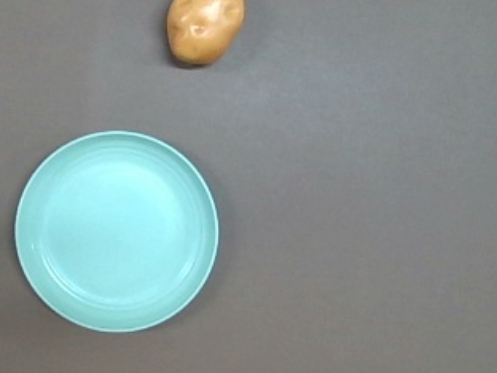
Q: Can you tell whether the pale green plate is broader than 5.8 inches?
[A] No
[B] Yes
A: B
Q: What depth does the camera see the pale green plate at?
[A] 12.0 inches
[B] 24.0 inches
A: B
